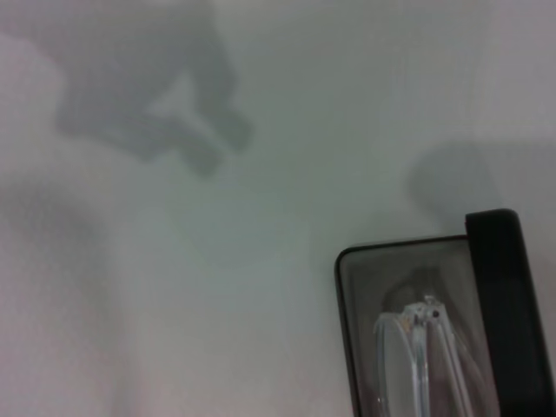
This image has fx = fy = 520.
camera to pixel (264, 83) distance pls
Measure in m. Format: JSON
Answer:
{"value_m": 0.265}
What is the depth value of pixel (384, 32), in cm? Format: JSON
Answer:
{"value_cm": 27.3}
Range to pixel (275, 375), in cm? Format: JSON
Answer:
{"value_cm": 23.5}
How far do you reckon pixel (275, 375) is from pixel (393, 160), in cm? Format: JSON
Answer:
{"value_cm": 11.6}
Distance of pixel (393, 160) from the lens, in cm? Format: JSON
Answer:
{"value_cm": 25.8}
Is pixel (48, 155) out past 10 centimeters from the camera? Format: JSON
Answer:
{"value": true}
